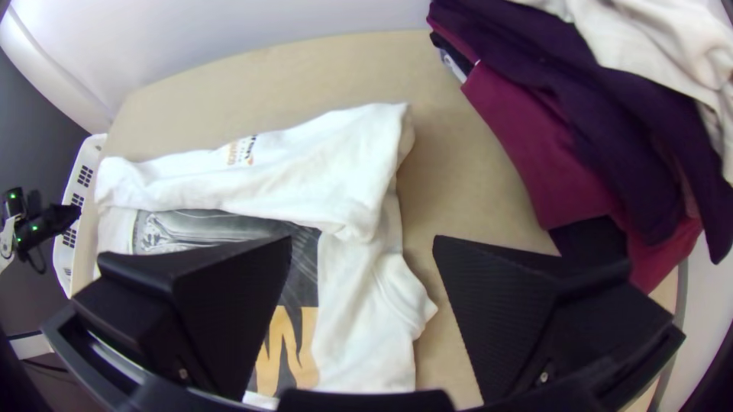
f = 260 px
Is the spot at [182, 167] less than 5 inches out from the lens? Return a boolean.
False
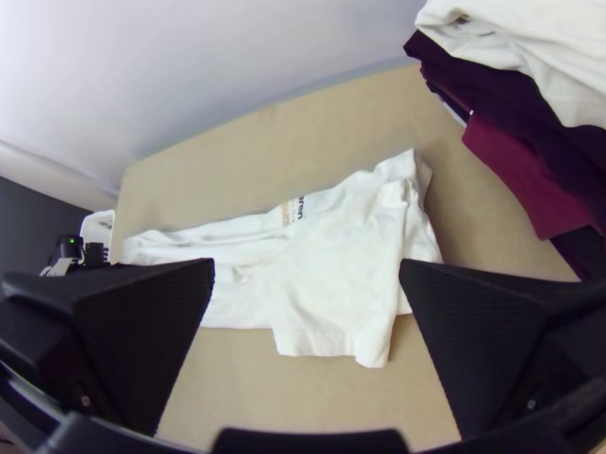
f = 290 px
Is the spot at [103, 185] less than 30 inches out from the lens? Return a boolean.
False
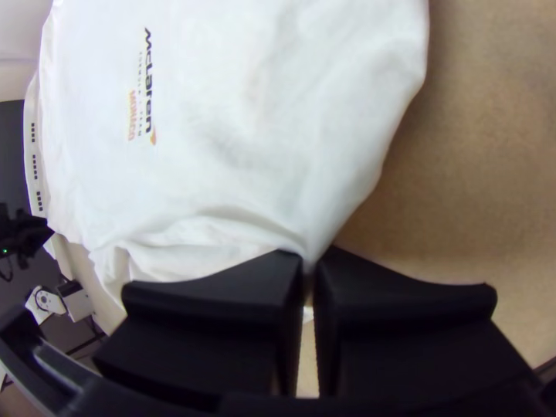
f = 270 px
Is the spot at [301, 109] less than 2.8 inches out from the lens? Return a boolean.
False
